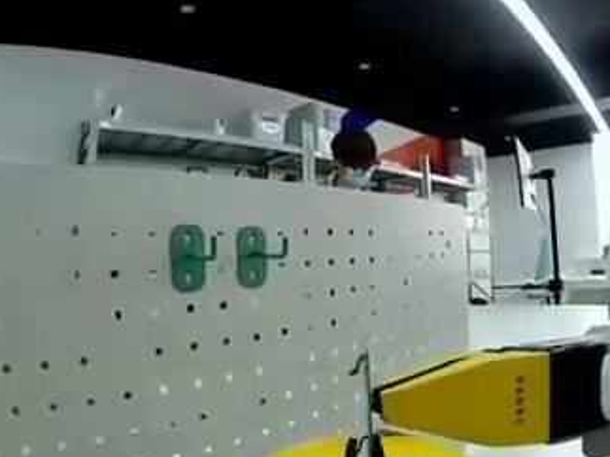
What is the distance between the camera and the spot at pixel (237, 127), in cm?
301.7 cm.

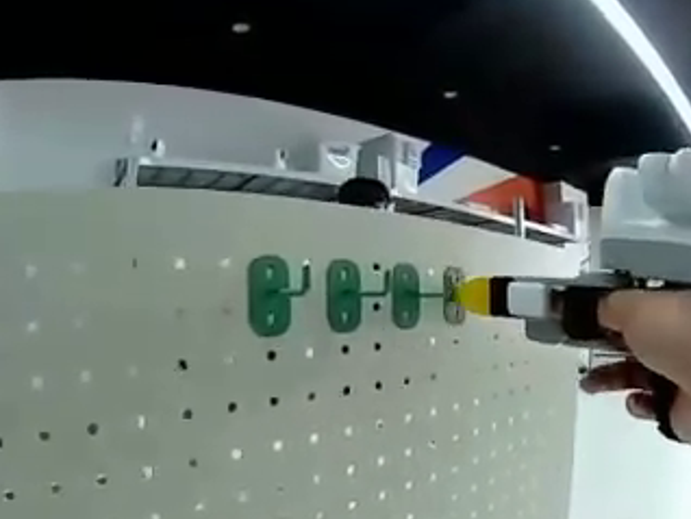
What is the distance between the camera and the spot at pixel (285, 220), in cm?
26.3 cm.

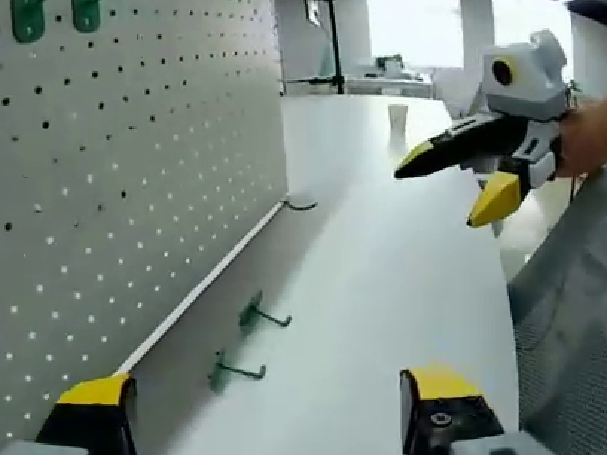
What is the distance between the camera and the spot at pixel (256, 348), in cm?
28.1 cm.

